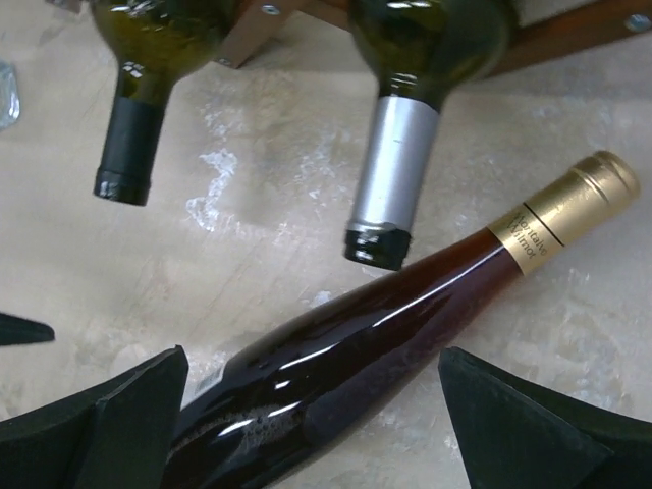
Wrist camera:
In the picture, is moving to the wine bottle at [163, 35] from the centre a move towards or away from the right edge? away from
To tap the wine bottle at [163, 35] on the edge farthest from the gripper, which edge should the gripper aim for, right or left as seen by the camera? left
